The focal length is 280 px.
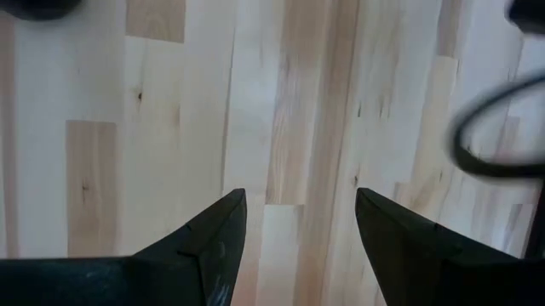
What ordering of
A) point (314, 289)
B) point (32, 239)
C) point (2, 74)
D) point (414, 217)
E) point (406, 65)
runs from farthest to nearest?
point (314, 289) > point (406, 65) > point (32, 239) > point (2, 74) > point (414, 217)

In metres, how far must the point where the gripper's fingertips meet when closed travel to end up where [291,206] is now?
0.19

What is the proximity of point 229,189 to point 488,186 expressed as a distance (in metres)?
0.34

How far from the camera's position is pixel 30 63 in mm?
212

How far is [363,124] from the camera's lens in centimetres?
29.8

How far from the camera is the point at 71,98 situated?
0.22 metres

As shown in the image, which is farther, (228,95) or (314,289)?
(314,289)

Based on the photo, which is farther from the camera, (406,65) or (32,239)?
(406,65)

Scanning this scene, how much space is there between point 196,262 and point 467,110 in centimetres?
37.8

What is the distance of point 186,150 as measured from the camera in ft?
0.83

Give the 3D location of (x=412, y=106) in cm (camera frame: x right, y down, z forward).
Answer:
(15.4, -5.4, 31.0)

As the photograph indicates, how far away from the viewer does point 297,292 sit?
1.034 feet

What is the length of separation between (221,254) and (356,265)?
0.30 metres

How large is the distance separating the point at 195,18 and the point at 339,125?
0.17m

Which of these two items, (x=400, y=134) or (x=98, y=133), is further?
(x=400, y=134)

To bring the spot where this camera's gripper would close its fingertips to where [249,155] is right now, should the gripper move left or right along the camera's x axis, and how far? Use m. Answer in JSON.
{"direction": "left", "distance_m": 0.037}

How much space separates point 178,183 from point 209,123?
0.207 feet

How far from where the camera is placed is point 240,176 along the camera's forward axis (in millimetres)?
273

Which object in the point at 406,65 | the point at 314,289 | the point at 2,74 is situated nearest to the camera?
the point at 2,74

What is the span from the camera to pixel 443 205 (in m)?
0.35

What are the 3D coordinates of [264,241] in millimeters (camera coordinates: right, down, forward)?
(-12, 92, 292)

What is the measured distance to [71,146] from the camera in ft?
0.75

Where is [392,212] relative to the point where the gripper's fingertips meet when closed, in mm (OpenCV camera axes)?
(25, -1, -26)

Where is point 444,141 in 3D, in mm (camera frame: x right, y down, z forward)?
(203, -16, 331)

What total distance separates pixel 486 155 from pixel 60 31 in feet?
1.55

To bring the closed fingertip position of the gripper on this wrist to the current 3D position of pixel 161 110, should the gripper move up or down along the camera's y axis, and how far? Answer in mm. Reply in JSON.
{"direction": "up", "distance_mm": 57}

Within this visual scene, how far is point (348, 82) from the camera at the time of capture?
0.28m
